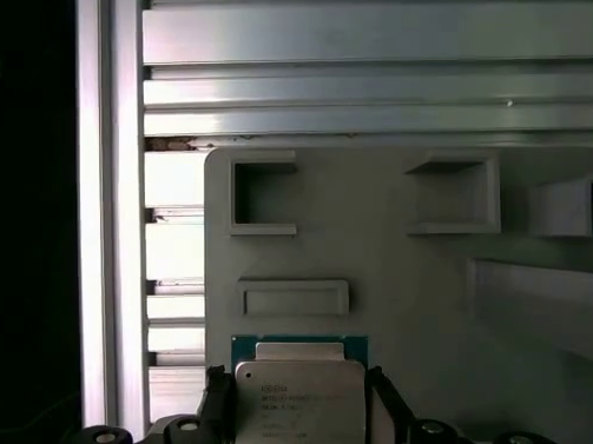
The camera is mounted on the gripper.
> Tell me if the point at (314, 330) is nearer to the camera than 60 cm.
yep
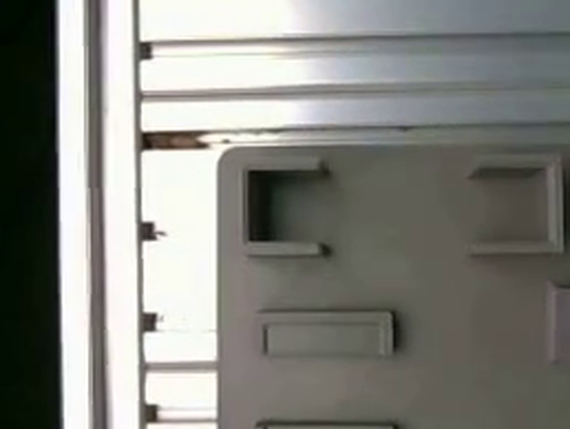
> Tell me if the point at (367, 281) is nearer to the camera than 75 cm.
yep
